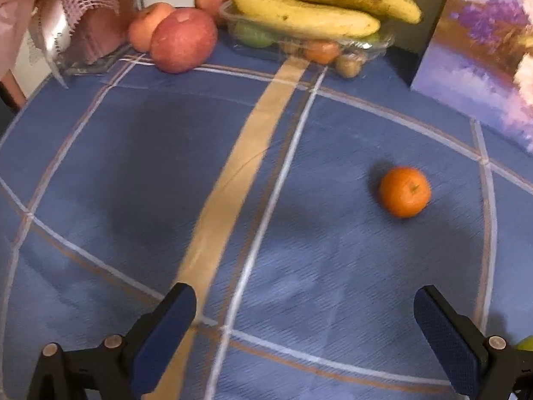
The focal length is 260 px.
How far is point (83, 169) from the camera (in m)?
0.181
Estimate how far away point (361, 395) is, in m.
0.142
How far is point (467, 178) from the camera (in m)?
0.223
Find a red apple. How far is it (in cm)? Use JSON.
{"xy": [185, 37], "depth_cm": 20.3}
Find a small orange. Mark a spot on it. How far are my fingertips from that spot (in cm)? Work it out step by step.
Where the fingertips would meet: pixel (301, 276), depth ≈ 13.1 cm
Small orange: pixel (404, 187), depth ≈ 17.7 cm
Ahead = object depth - fingertip depth = 17.7 - 13.1 = 4.6 cm
Right of the fingertips ≈ 7.3 cm
Down from the fingertips ≈ -4.9 cm
Total distance = sqrt(ahead^2 + right^2 + down^2) = sqrt(4.6^2 + 7.3^2 + (-4.9)^2) = 9.9 cm
